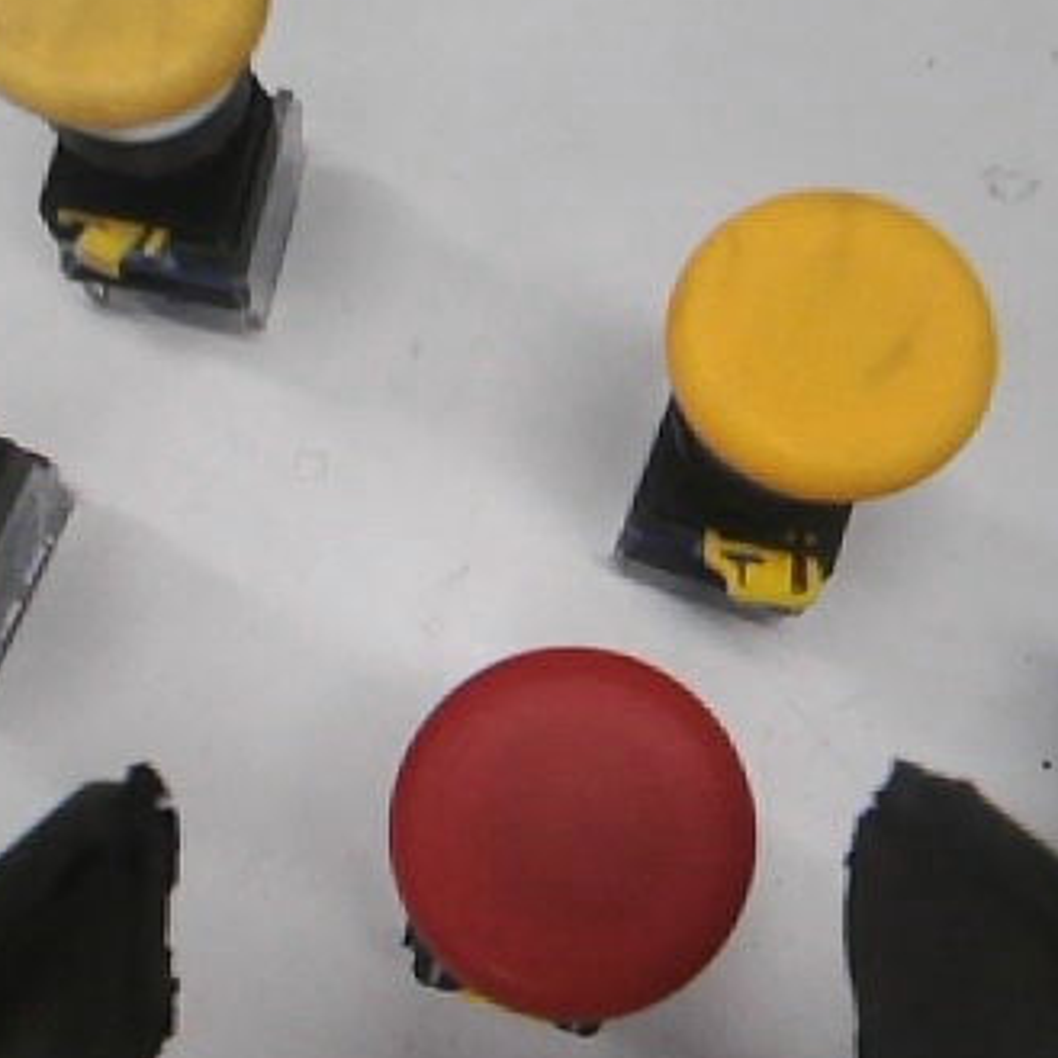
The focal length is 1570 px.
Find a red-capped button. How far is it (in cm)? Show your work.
Pixel: (574, 815)
Endpoints: (574, 651), (574, 1017)
Span in the image = 1017 - 651 = 366 px
Real span ≈ 3.7 cm
Depth = focal length * real span / span in the image = 1570 * 3.7 / 366 = 15.9 cm
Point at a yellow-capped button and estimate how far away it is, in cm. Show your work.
Pixel: (831, 348)
Endpoints: (667, 345), (995, 345)
Span in the image = 995 - 667 = 328 px
Real span ≈ 3.8 cm
Depth = focal length * real span / span in the image = 1570 * 3.8 / 328 = 18.2 cm
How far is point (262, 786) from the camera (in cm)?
23.6
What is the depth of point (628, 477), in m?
0.25
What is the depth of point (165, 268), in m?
0.23
